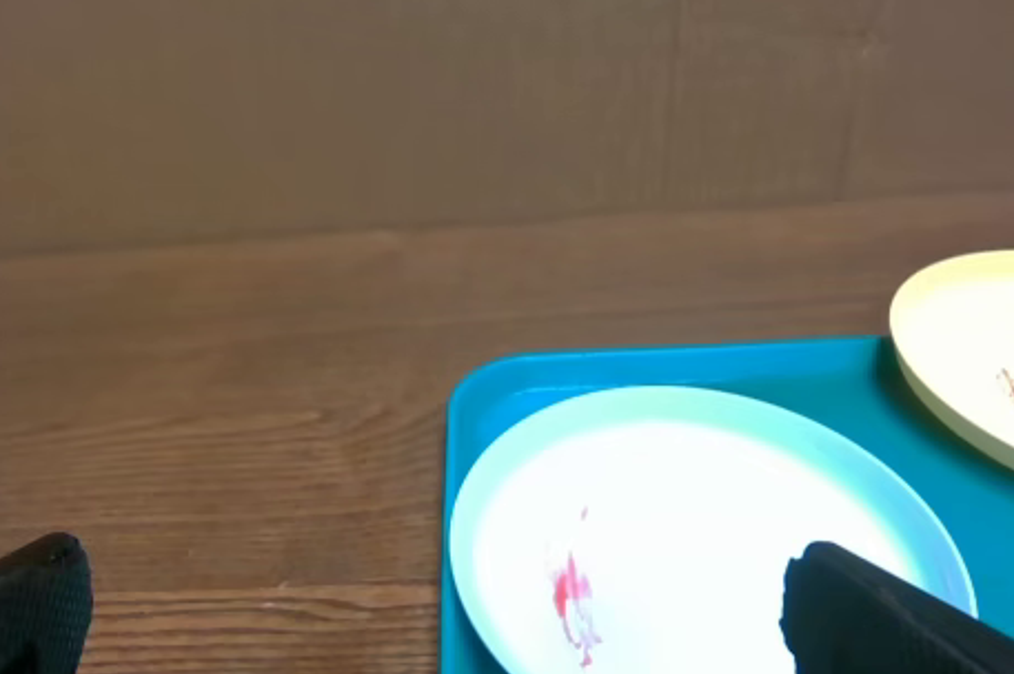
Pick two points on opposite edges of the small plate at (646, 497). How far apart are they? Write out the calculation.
Physical size ~ 18.4 cm
Edges: (451, 548), (957, 553)
Apparent size = sqrt((957 - 451)**2 + (553 - 548)**2) = 506 px
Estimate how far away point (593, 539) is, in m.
0.30
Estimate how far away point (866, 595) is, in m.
0.08
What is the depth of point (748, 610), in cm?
26.6
